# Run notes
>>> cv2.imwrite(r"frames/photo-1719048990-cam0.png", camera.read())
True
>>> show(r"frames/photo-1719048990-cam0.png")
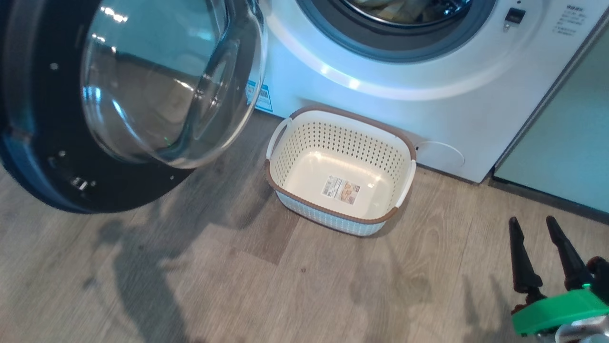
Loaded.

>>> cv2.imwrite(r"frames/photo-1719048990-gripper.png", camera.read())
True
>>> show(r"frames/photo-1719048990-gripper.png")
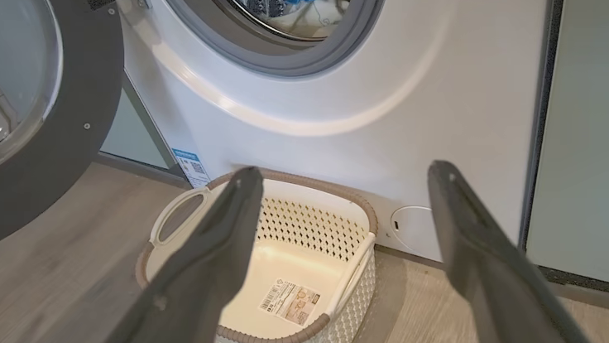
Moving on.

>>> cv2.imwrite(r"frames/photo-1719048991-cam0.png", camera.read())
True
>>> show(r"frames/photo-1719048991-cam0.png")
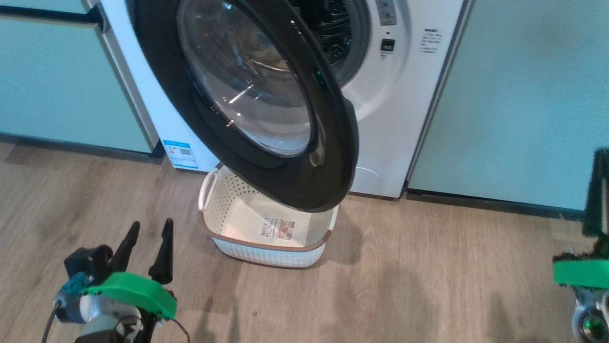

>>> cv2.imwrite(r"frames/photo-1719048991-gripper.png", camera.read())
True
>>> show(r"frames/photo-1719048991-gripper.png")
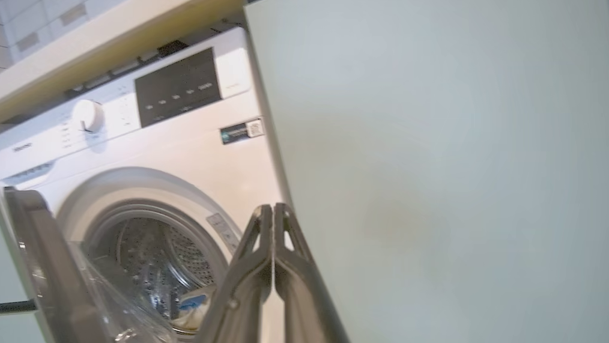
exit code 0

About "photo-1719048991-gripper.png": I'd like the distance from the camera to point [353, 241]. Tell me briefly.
Looks like 40.3 cm.
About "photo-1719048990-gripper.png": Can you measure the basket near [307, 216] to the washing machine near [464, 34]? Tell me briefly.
My estimate is 37.5 cm.
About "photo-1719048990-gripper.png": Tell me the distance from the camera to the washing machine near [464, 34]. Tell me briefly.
I'd estimate 31.6 cm.
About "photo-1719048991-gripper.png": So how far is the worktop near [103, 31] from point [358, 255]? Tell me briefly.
About 52.0 cm, straight-line.
